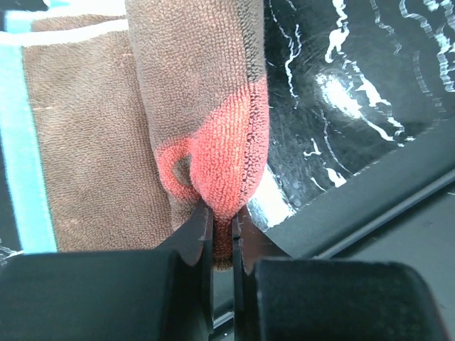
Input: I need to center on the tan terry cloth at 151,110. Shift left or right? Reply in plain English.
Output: Aligning the TCP with the tan terry cloth at 151,110 requires a shift to the left.
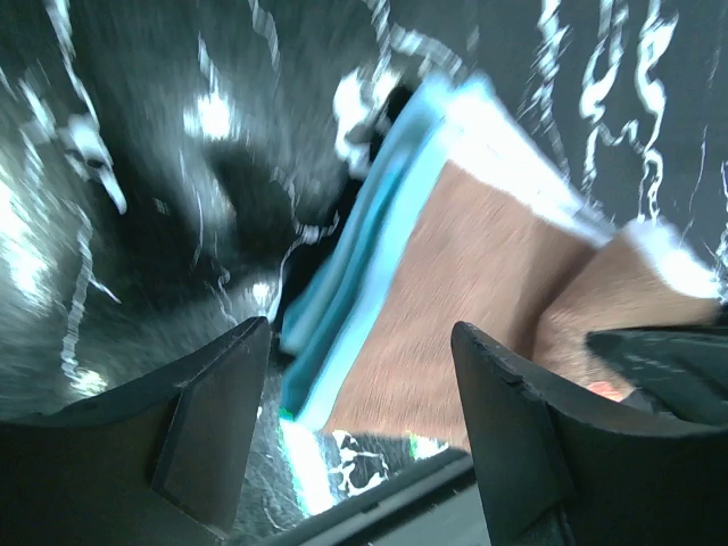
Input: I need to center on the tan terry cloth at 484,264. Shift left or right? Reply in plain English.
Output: Aligning the TCP with the tan terry cloth at 484,264 requires a shift to the right.
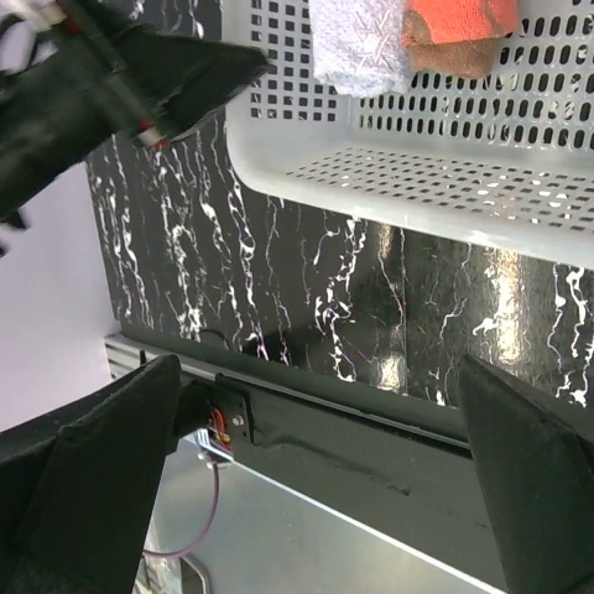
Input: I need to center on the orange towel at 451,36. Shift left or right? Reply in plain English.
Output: Aligning the TCP with the orange towel at 451,36 requires a shift to the right.
